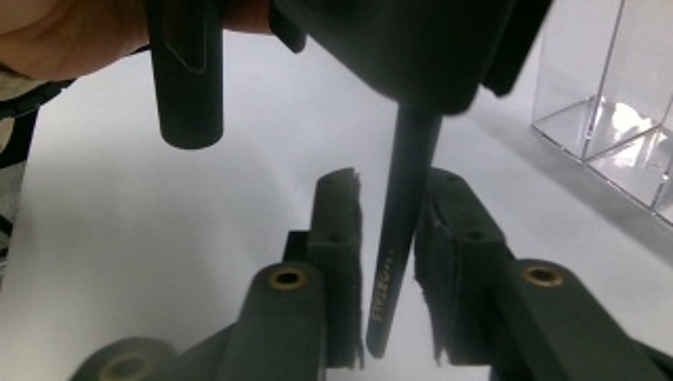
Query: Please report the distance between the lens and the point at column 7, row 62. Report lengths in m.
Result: 0.164 m
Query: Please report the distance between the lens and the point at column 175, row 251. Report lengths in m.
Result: 0.241 m
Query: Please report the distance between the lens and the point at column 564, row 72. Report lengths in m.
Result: 0.222 m
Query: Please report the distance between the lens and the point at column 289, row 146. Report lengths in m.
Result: 0.291 m
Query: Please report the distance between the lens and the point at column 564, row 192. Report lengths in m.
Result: 0.226 m
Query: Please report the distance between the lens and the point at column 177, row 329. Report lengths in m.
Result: 0.206 m
